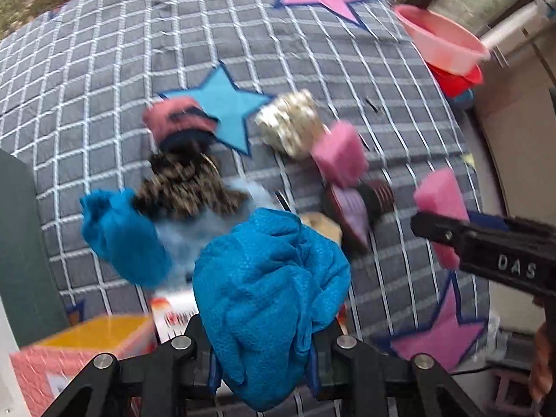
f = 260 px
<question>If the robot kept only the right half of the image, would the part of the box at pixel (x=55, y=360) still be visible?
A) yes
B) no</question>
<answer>B</answer>
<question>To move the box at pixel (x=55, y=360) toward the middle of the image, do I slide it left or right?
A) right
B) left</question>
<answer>A</answer>
